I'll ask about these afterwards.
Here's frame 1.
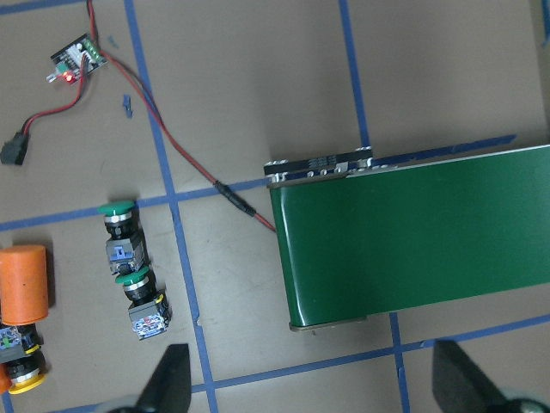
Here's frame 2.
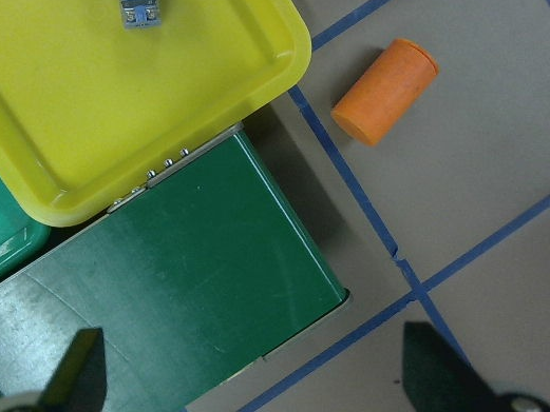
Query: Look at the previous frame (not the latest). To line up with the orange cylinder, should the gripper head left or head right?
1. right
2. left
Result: 2.
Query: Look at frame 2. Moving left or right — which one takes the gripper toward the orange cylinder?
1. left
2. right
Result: 2.
